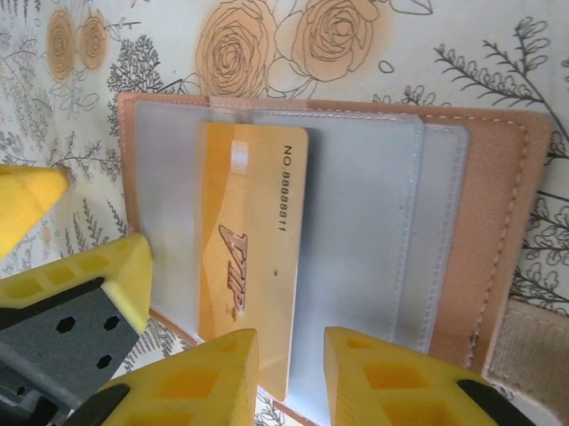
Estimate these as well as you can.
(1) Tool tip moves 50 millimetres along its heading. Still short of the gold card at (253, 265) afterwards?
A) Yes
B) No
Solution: B) No
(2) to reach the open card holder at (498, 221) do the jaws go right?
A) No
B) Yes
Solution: B) Yes
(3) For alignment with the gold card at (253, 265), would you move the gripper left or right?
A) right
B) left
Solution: B) left
